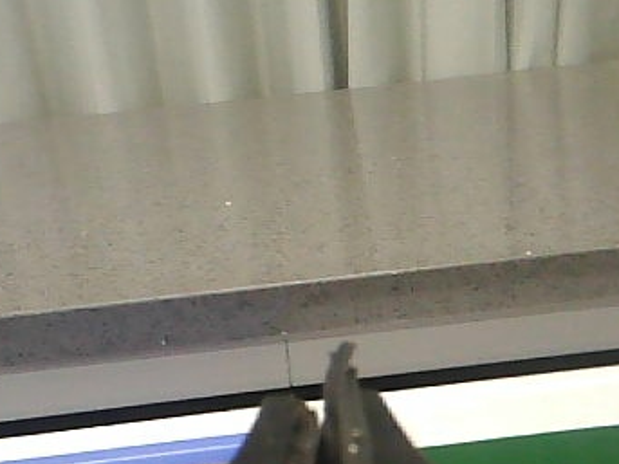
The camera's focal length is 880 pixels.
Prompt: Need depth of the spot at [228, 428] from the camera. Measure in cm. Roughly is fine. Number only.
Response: 63

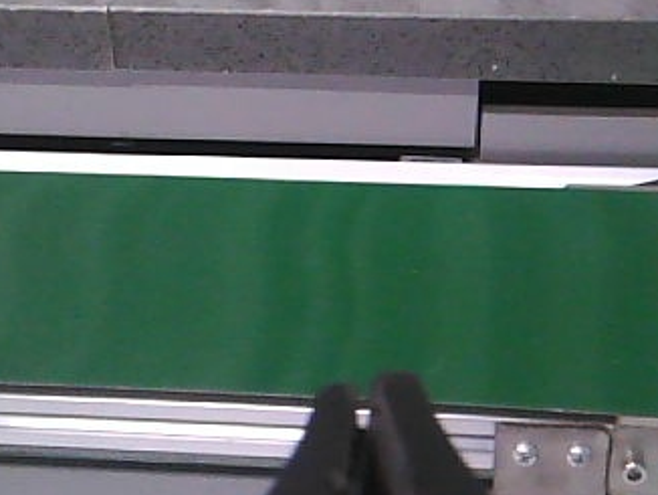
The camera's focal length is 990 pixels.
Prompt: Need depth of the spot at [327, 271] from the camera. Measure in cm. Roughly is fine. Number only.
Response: 37

